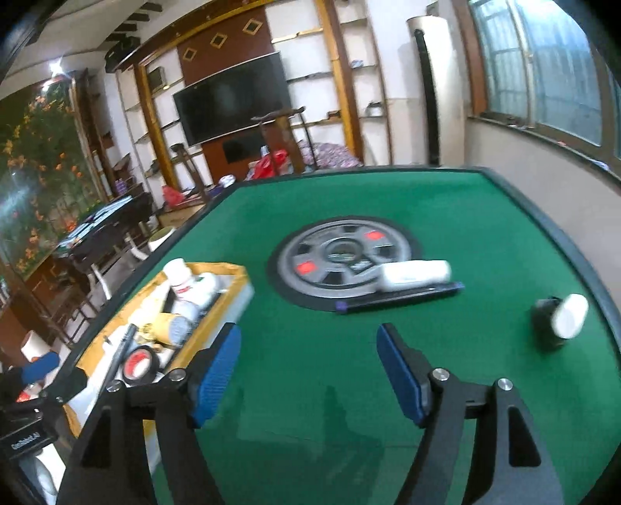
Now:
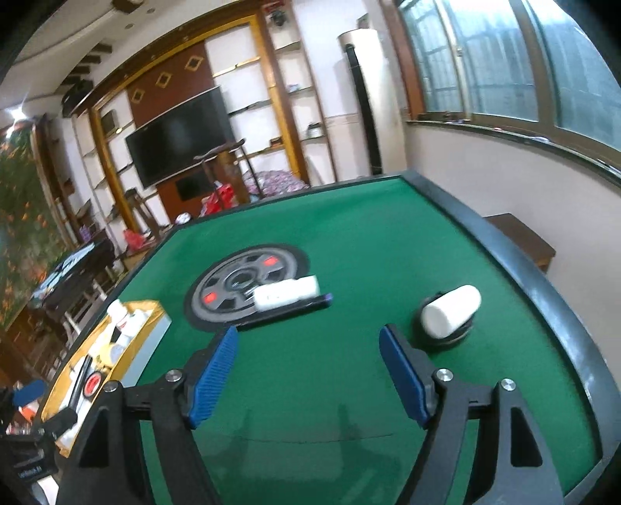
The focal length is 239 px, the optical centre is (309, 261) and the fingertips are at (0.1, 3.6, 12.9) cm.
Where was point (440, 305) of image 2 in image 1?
[572, 307]
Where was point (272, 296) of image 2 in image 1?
[401, 276]
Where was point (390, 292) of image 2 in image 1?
[506, 289]
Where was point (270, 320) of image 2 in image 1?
[392, 303]
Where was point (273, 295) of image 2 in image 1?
[402, 275]
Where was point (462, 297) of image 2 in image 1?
[577, 304]
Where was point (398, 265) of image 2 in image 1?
[506, 263]
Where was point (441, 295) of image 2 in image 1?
[559, 299]
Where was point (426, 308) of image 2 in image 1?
[557, 309]
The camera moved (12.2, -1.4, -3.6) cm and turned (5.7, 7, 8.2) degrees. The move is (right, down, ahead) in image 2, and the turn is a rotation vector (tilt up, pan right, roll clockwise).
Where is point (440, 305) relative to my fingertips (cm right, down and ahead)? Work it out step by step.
Same point in image 1: (572, 307)
Lens distortion: too large to triangulate
Estimated depth ≈ 17.4 cm
Right of the camera ≈ 10.9 cm
Down from the camera ≈ 3.6 cm
Offset = (right, down, depth) - fingertips = (10.9, 3.6, 17.4) - (0.1, 3.6, 12.9) = (10.8, 0.0, 4.5) cm
Between the fingers? no
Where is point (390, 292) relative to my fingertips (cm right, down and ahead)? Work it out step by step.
Same point in image 1: (506, 289)
Lens distortion: too large to triangulate
Estimated depth ≈ 28.9 cm
Right of the camera ≈ 10.3 cm
Down from the camera ≈ 3.8 cm
Offset = (right, down, depth) - fingertips = (10.3, 3.8, 28.9) - (0.1, 3.6, 12.9) = (10.2, 0.2, 16.0) cm
Between the fingers? no
